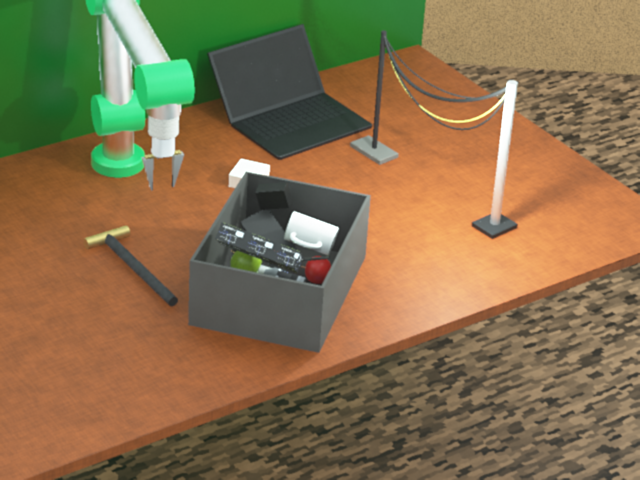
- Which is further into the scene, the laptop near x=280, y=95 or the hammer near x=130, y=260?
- the laptop
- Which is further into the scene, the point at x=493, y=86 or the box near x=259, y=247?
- the point at x=493, y=86
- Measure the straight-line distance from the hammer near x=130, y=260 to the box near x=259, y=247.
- roughly 0.39 meters
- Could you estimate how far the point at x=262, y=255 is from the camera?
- roughly 4.09 meters
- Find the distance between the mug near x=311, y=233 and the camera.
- roughly 4.25 meters
